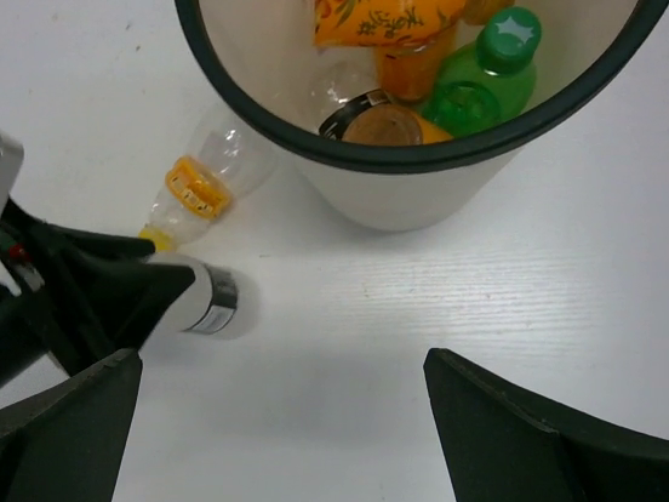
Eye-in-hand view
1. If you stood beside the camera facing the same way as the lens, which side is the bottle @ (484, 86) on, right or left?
Right.
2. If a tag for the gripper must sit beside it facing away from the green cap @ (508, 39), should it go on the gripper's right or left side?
Left.
